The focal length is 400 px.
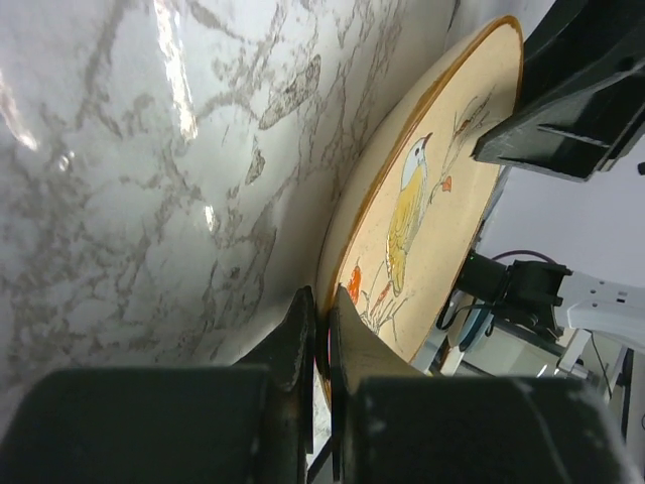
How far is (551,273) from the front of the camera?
0.528 metres

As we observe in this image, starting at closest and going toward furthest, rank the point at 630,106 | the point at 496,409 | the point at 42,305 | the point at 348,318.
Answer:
the point at 496,409 → the point at 42,305 → the point at 348,318 → the point at 630,106

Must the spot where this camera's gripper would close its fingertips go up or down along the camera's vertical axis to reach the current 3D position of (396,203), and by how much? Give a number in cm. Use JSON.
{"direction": "up", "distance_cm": 3.6}

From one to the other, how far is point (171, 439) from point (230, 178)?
0.234 ft

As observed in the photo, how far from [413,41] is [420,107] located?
46 millimetres

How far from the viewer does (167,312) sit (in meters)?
0.094

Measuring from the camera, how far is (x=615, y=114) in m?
0.214

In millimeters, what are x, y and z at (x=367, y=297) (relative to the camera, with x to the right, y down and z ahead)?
(19, 26, 189)

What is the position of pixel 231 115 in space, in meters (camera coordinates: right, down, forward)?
(-0.021, -0.028, 0.085)

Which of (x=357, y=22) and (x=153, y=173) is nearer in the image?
(x=153, y=173)

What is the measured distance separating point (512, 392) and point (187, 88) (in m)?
0.071

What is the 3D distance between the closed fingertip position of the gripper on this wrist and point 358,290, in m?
0.030

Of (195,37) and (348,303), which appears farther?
(348,303)

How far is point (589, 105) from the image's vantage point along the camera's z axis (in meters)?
0.212

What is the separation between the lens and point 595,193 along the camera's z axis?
73.0 cm

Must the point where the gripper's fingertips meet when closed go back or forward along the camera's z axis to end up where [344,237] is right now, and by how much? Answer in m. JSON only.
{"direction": "back", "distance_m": 0.034}

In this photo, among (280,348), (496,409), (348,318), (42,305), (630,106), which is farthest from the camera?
(630,106)

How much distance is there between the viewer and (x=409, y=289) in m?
0.238

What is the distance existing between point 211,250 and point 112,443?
0.071 meters

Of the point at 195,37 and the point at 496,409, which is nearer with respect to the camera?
the point at 496,409

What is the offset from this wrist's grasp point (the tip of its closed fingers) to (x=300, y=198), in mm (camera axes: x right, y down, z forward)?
(-7, -33, -24)

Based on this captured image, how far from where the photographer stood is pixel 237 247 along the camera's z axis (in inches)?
4.23

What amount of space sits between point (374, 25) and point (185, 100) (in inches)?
2.92

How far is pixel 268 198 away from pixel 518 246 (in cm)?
88.2

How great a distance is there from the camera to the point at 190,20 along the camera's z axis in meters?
0.068

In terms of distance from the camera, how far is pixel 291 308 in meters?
0.116

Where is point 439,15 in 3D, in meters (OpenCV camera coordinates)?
(0.046, -0.094, 0.162)
